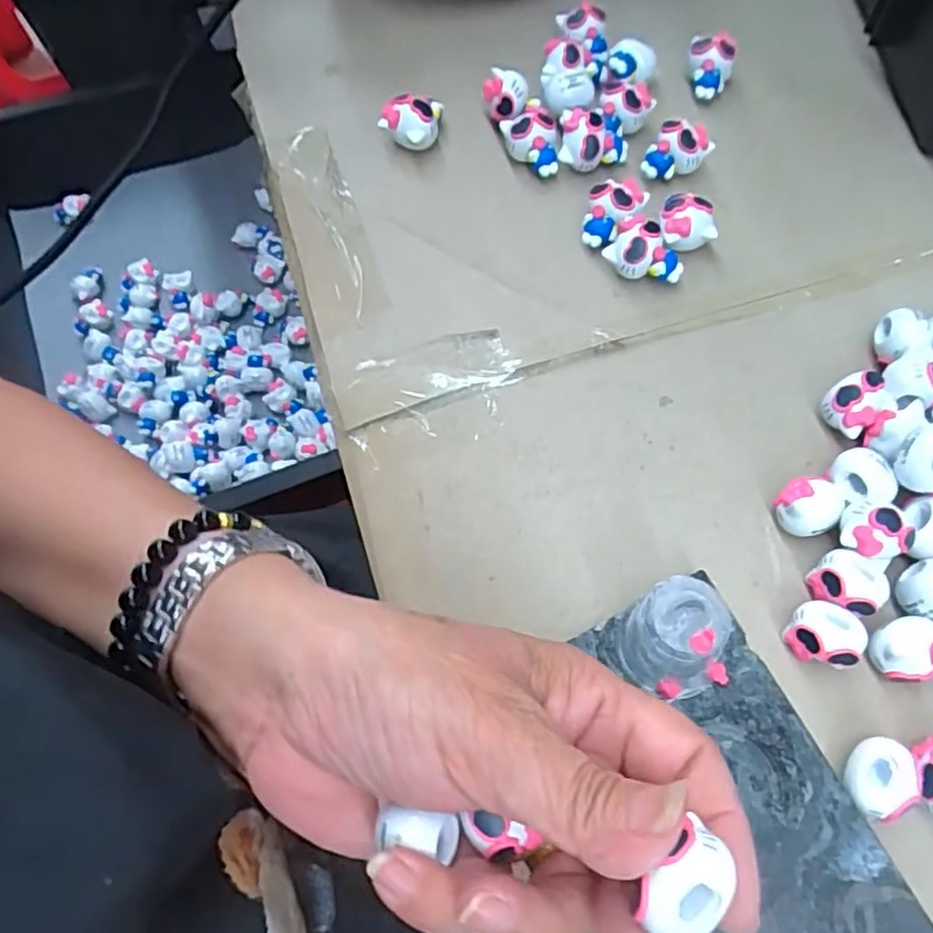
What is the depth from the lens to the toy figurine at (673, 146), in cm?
33.4
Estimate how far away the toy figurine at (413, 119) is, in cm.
33.5
